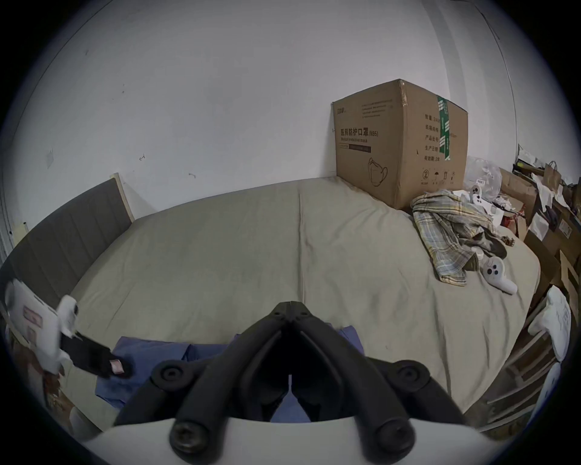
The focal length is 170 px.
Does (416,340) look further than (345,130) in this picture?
No

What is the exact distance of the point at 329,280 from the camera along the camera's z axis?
1.093ft

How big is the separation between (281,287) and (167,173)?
1.047m

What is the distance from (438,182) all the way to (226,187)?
113.9 cm

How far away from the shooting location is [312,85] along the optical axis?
78.2 centimetres

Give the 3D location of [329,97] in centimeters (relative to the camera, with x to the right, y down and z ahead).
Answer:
(24.0, -83.7, 83.1)

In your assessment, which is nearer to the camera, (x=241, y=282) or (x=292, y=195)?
(x=241, y=282)

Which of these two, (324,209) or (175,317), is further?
(324,209)

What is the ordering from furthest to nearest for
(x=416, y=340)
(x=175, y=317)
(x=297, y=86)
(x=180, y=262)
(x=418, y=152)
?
(x=297, y=86), (x=418, y=152), (x=180, y=262), (x=175, y=317), (x=416, y=340)

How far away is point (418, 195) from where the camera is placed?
565 millimetres

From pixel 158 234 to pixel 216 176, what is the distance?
1.665 ft

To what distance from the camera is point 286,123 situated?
0.884 m

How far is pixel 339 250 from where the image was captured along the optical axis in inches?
16.25

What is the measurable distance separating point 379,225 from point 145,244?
0.892 meters

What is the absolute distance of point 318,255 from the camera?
0.402 meters

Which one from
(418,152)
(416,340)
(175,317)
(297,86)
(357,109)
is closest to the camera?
(416,340)

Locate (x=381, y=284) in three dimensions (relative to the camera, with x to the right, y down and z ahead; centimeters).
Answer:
(18.1, 10.3, 30.3)

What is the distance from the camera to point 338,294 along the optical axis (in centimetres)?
29.9

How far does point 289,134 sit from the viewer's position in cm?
92.0

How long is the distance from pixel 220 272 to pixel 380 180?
69.3cm

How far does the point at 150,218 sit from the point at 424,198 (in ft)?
4.574

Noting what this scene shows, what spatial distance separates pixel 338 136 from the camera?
0.920 metres

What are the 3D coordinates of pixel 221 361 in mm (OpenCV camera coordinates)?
(-27, 50, 51)
